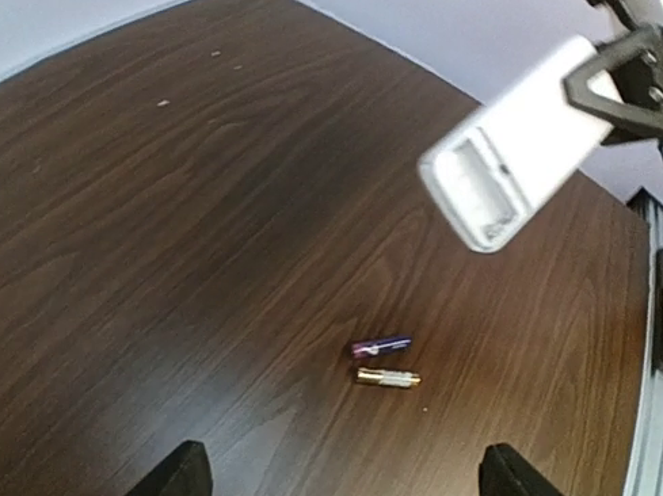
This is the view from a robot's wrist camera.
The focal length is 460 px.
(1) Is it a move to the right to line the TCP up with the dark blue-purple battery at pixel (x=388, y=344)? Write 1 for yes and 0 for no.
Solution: 1
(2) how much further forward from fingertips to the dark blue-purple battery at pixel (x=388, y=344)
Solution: 18.7 centimetres
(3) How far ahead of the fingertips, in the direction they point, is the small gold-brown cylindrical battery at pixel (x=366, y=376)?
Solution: 16.4 centimetres
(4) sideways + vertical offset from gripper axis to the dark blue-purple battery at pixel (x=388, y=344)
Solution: right: 3.0 centimetres, then down: 11.2 centimetres
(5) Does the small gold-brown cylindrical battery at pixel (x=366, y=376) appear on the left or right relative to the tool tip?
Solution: right
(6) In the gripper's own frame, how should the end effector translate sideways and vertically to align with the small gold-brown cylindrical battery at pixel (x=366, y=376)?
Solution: right: 1.4 centimetres, then down: 12.0 centimetres
